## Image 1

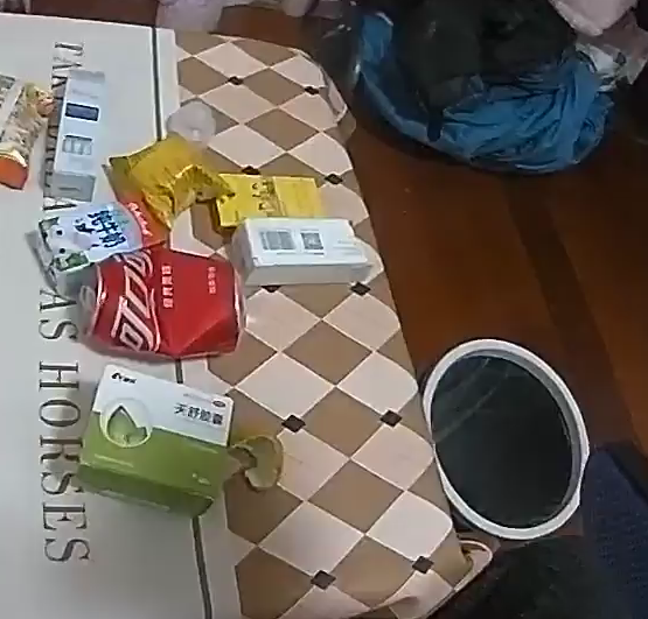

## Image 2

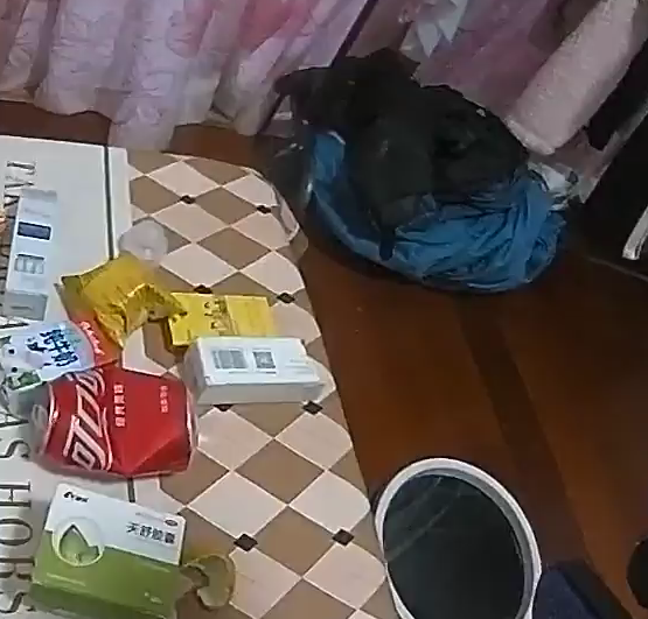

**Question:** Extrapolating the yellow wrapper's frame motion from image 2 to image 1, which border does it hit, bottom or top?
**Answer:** top

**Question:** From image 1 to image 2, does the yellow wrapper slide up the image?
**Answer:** no

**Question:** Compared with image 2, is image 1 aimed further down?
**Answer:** yes

